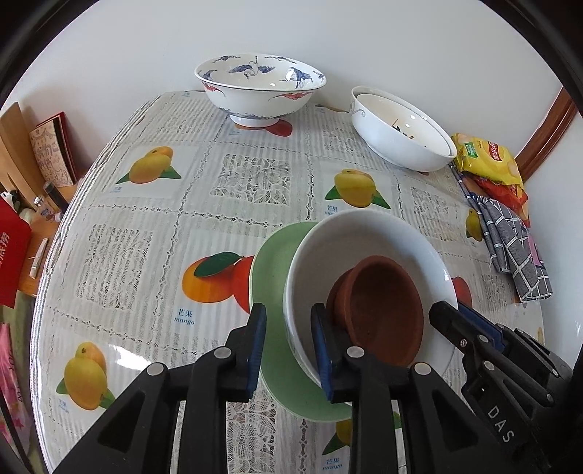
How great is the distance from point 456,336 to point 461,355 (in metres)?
0.141

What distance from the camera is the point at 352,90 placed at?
26.9cm

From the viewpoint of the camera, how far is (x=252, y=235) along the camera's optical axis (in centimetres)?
20.1

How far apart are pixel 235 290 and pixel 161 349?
3.11 inches

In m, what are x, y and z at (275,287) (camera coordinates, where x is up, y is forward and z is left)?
(-0.021, 0.137, 0.008)

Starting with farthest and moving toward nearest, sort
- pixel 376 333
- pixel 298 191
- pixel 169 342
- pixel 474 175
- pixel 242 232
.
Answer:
pixel 474 175 → pixel 298 191 → pixel 242 232 → pixel 169 342 → pixel 376 333

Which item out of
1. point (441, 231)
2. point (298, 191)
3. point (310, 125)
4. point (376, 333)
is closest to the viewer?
point (376, 333)

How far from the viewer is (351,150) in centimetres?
29.3

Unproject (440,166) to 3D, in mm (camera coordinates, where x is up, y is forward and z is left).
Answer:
(130, 260, -227)

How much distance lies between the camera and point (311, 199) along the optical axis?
9.06 inches

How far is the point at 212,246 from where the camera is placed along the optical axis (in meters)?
0.189

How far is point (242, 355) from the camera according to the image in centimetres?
7.7

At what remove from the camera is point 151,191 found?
20.3 cm

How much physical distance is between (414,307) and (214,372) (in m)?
0.126

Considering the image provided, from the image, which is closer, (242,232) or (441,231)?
(242,232)

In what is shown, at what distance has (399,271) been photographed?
5.23 inches

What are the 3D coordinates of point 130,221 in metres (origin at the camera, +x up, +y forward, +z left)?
(0.032, 0.183, 0.158)

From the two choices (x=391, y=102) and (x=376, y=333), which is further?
(x=391, y=102)

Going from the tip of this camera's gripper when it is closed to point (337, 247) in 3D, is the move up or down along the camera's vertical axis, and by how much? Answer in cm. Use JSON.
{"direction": "up", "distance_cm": 3.9}

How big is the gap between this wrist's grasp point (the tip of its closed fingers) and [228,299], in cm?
6.3

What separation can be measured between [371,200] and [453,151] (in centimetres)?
20.3

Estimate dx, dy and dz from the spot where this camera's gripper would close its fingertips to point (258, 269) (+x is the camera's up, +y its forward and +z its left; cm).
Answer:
(2.5, 0.9, 1.8)

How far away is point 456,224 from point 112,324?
17.56 inches

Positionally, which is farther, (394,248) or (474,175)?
(474,175)

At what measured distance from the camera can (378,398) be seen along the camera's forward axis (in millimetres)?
54

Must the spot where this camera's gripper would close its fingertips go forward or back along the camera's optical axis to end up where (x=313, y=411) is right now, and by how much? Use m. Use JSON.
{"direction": "back", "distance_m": 0.025}

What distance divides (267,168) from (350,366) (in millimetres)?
223
